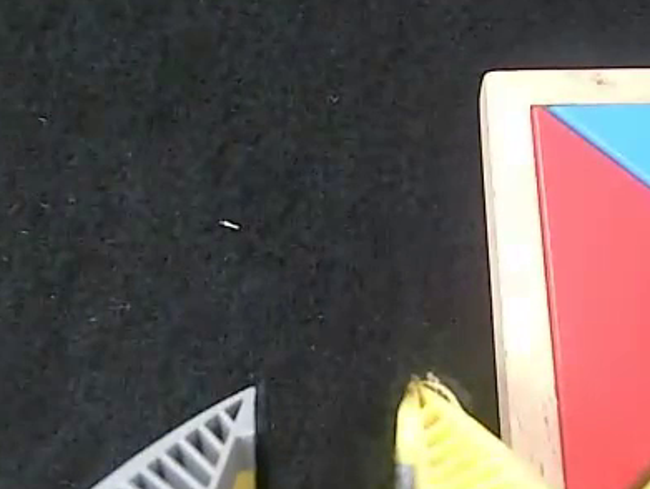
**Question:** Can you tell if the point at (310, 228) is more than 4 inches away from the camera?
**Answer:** yes

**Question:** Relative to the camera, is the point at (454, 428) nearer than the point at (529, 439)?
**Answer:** yes

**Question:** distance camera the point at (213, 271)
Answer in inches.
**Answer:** 7 inches

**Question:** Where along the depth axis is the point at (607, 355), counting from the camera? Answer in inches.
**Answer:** 6 inches

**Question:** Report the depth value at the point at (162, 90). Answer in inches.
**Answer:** 7 inches

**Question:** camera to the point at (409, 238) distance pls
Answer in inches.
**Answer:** 7 inches

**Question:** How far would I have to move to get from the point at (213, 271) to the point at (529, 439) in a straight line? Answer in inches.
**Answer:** 3 inches

